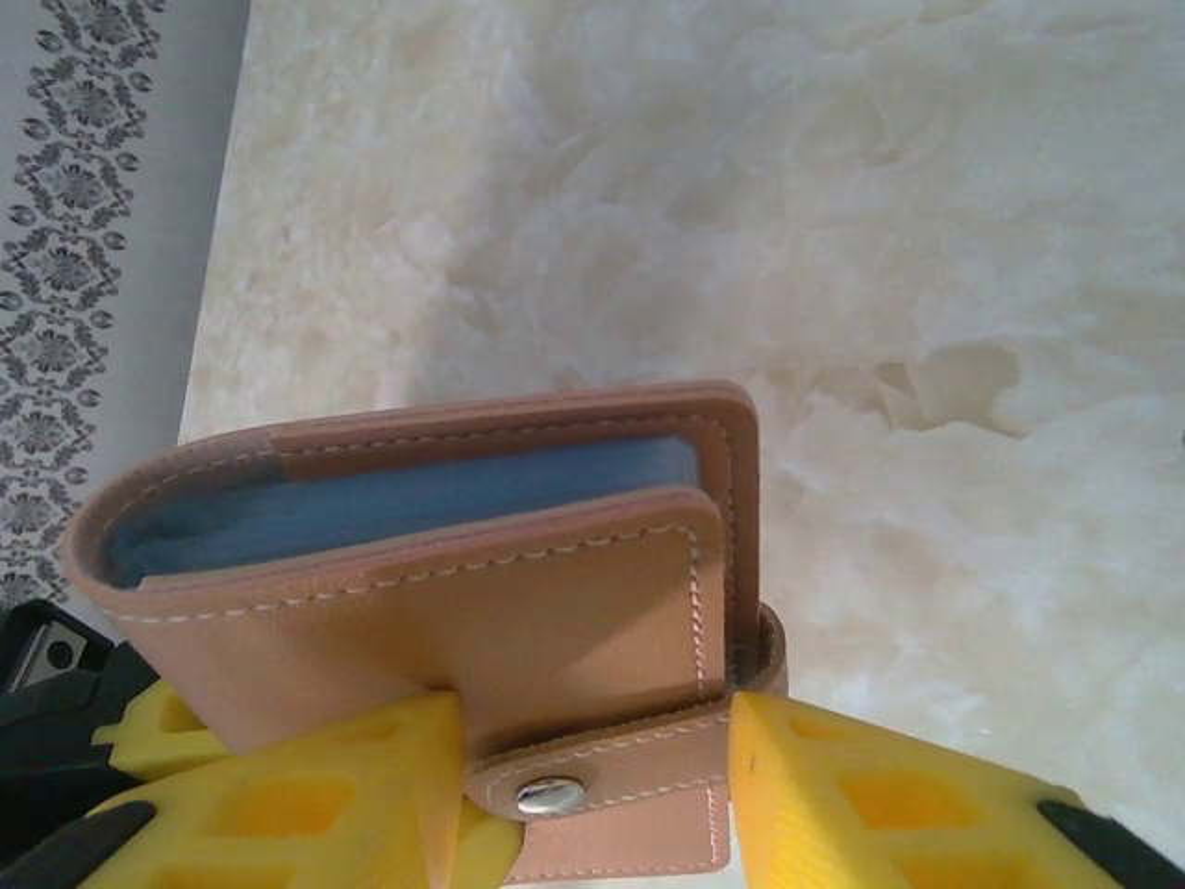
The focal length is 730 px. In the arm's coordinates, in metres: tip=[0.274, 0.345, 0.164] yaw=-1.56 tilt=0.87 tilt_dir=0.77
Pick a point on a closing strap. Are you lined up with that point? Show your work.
Closing strap: at (611, 788)
Spot straight below the gripper: (597, 727)
Gap right in the image: about -0.007 m
Gap up in the image: about -0.011 m
Image right, in the arm's axes = (cos(yaw), sin(yaw)) = (cos(-1.56), sin(-1.56)) = (0.011, -1.000)
Image up, in the arm's axes = (-sin(yaw), cos(yaw)) = (1.000, 0.011)
Move = gap right * image right + gap up * image up = -0.007 * (0.011, -1.000) + (-0.011) * (1.000, 0.011) = (-0.011, 0.007) m
New position = tip + move = (0.274, 0.345) + (-0.011, 0.007) = (0.263, 0.352) m
Length of the move = sqrt((-0.011)^2 + 0.007^2) = 0.013 m
Lined up (within 0.02 m)? 0.013 < 0.02, so yes
